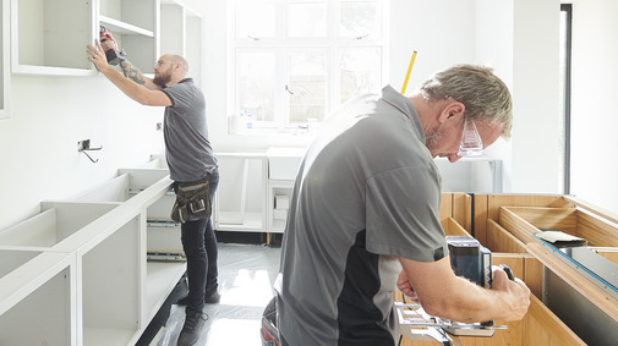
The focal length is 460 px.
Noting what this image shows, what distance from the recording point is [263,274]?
11.9ft

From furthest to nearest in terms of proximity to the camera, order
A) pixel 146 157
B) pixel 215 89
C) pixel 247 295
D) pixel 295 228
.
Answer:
pixel 215 89
pixel 146 157
pixel 247 295
pixel 295 228

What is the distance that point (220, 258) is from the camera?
395cm

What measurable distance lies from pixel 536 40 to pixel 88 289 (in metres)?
3.58

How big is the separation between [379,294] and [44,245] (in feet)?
5.96

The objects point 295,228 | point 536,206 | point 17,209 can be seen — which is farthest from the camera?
point 536,206

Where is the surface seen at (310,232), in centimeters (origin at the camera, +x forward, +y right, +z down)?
(111, 0, 14)

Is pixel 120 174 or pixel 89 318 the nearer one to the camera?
pixel 89 318

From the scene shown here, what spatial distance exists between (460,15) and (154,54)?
10.2 feet

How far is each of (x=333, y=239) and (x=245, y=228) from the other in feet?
11.0

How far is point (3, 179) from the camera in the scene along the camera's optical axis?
2.00 metres

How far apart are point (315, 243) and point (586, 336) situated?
1.25m

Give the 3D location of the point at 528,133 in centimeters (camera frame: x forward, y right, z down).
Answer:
(378, 172, -32)

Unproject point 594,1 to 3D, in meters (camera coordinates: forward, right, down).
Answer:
(4.19, 2.51, -1.52)

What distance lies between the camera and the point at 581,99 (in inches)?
175

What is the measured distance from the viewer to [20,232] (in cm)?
203

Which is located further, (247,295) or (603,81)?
(603,81)

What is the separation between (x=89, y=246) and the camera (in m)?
1.76

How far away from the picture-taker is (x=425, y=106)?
1.27 metres

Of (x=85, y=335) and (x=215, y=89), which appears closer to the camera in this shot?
(x=85, y=335)

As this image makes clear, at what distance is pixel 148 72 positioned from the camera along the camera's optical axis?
2.99 m

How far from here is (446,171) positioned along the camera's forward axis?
15.0ft

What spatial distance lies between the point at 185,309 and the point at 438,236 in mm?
2329
